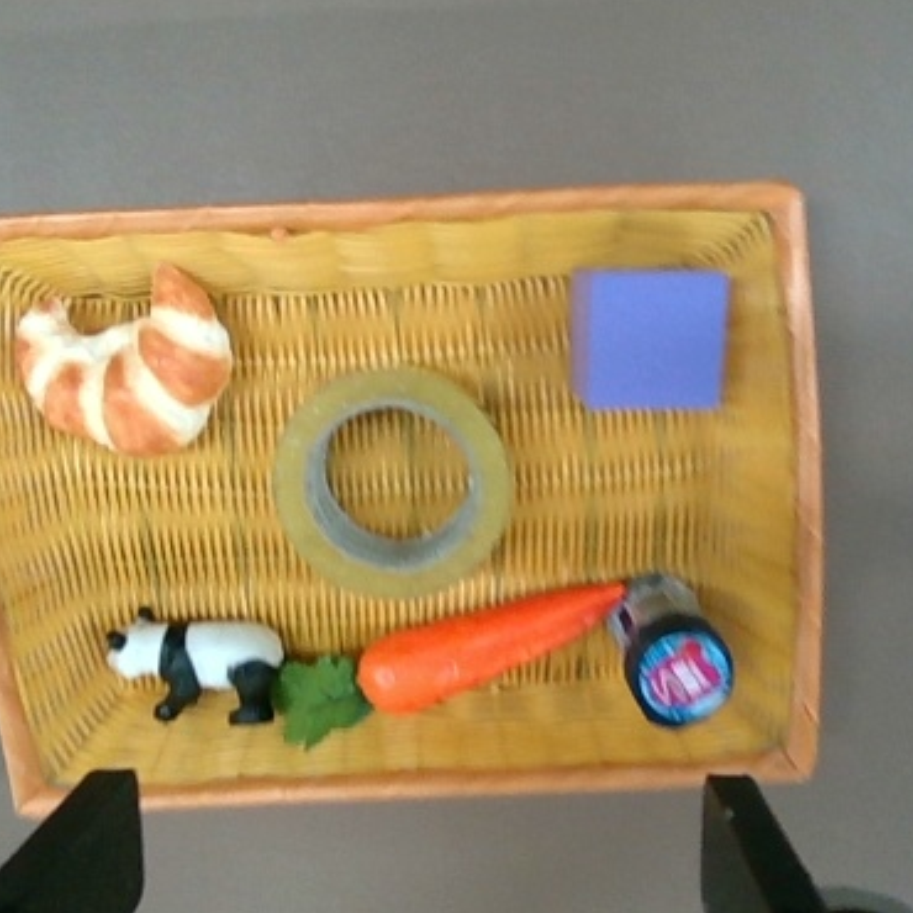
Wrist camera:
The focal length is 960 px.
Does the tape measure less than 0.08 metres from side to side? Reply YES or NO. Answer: NO
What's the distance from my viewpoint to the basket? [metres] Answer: 0.477 metres
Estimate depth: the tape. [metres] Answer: 0.462 metres
